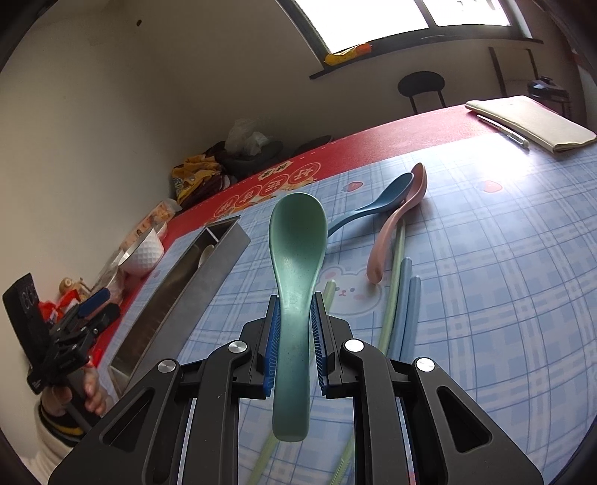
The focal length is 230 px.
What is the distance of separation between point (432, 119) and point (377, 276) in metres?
0.394

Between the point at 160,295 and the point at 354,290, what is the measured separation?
0.268 meters

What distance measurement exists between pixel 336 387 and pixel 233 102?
1410 millimetres

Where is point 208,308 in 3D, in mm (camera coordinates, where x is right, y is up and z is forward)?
(-107, -74, 264)

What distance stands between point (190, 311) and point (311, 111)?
116.4 centimetres

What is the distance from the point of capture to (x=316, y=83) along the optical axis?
3.128 ft

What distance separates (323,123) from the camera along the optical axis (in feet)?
3.587

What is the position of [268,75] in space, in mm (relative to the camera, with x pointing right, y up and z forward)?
(-141, 916, 965)

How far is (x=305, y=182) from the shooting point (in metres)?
0.399

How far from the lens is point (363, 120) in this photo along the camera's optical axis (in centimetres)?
102.6

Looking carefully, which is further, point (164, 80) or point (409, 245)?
point (164, 80)

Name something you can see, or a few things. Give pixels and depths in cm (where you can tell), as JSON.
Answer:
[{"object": "blue spoon", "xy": [377, 203], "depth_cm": 22.4}, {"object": "pink spoon", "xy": [385, 235], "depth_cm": 17.6}, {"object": "tray", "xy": [187, 295], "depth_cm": 23.9}, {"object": "folded cream cloth", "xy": [534, 121]}, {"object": "green spoon", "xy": [295, 261], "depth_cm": 13.3}, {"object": "pen", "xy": [504, 131]}]

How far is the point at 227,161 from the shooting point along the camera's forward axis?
3.410 ft

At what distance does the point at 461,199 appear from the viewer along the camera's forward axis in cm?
17.9

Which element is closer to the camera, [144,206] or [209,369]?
[209,369]

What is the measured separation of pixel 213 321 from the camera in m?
0.238

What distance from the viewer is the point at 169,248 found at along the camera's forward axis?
1.815ft

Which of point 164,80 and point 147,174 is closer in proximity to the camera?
point 147,174
